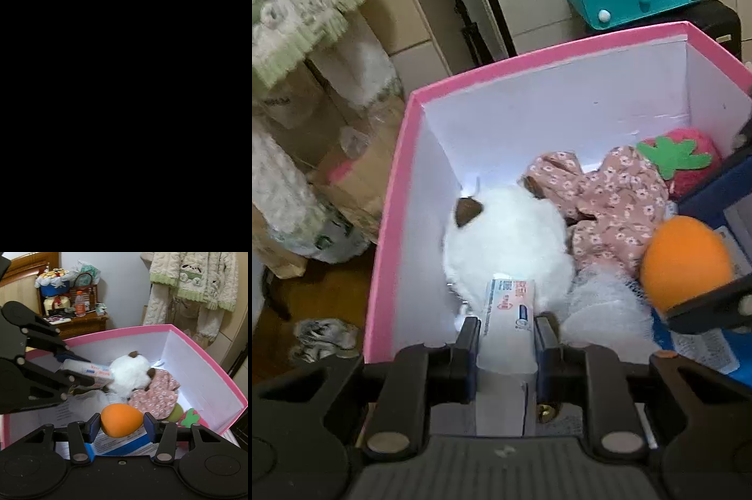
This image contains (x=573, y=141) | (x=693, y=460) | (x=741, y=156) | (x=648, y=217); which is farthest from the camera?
(x=573, y=141)

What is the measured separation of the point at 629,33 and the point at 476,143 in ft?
0.461

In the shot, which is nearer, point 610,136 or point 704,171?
point 704,171

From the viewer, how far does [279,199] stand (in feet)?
2.216

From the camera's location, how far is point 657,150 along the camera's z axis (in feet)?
0.856

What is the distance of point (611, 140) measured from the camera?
29.7cm

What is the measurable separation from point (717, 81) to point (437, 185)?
20.0 centimetres

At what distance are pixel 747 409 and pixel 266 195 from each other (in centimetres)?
78.3

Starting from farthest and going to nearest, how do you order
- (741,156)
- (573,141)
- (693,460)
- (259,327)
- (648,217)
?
(259,327) > (573,141) > (648,217) > (741,156) > (693,460)

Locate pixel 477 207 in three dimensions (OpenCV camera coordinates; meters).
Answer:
(-0.013, -0.024, 0.220)

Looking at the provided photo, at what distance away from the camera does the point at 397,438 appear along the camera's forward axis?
0.062m

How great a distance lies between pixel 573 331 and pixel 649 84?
0.192 m

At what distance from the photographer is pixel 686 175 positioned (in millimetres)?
247

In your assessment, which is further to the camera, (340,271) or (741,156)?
(340,271)

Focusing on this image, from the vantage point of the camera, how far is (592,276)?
7.87 inches

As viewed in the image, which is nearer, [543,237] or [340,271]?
[543,237]

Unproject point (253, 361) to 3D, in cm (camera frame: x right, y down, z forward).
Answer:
(-55.5, 25.5, 74.3)

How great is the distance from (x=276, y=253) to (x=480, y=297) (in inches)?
45.06

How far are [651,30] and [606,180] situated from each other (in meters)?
0.118

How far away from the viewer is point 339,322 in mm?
1138

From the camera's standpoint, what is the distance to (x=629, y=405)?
7.6 cm

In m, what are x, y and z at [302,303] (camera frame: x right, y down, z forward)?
(-0.715, 0.198, 1.300)

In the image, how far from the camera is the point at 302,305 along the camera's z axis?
1.295m
